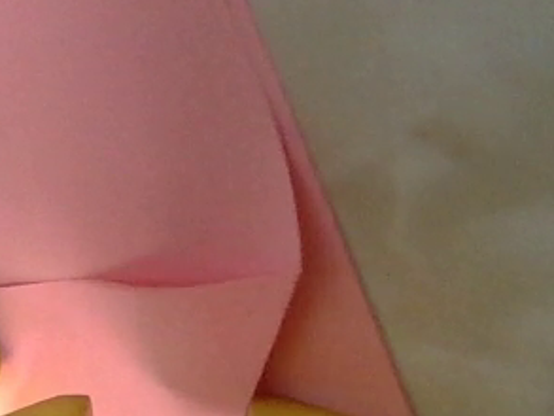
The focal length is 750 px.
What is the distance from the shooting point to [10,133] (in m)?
0.10

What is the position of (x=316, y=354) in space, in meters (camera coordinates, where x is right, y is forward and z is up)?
(0.004, 0.085, -0.016)

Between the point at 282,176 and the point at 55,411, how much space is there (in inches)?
1.45

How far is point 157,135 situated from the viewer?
0.273 feet

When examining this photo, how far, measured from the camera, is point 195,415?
0.10 meters

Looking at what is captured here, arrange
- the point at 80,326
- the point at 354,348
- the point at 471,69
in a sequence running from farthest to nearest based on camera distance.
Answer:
the point at 80,326, the point at 354,348, the point at 471,69

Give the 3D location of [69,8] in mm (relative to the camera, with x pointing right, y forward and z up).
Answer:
(-24, 82, 23)

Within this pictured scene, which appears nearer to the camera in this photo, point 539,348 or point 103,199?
point 539,348

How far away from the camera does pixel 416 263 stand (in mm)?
72

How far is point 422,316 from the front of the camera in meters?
0.07

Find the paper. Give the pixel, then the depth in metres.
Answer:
[33, 50], 0.089 metres

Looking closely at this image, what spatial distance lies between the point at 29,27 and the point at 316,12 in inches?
1.60

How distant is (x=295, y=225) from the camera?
78 millimetres

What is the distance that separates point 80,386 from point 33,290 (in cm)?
1.7

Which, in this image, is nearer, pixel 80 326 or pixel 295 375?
pixel 295 375

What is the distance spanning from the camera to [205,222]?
0.09 metres

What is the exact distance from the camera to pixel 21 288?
0.381 ft
